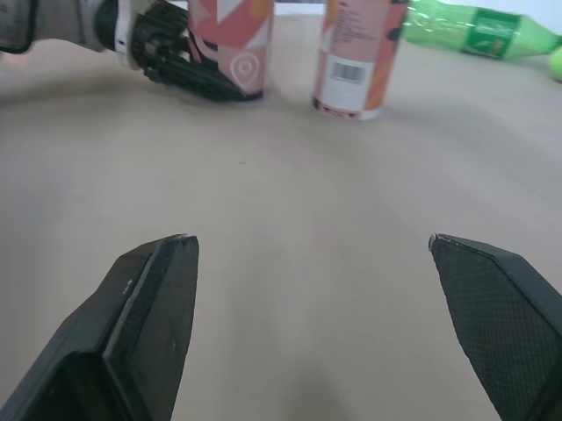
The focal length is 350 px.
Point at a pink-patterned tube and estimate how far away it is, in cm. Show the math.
Pixel: (229, 30)
Edge pixels: (190, 49), (269, 49)
Size in the image = 269 - 190 = 79 px
Physical size ≈ 6.7 cm
Distance from the camera = focal length · physical size / size in the image = 350 · 6.7 / 79 = 29.7 cm
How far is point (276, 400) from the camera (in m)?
0.11
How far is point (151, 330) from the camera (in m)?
0.06
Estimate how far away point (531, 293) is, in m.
0.06
